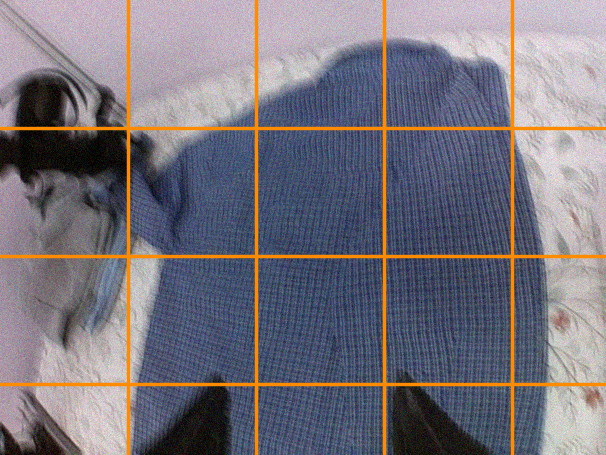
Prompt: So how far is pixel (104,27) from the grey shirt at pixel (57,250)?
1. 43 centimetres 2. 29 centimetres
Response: 1

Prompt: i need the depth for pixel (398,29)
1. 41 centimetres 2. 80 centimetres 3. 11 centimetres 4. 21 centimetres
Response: 1

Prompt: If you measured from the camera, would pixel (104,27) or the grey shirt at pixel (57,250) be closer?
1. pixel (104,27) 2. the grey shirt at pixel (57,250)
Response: 2

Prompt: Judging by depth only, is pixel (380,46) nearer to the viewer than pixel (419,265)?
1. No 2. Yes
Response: 1

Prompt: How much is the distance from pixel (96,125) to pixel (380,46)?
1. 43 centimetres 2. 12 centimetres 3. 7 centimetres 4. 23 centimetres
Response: 1

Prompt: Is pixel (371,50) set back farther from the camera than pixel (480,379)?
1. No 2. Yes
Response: 2

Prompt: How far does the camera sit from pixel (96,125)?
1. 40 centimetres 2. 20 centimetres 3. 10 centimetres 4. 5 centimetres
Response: 1

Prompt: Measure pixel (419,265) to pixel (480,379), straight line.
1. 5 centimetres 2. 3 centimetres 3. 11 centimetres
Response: 3

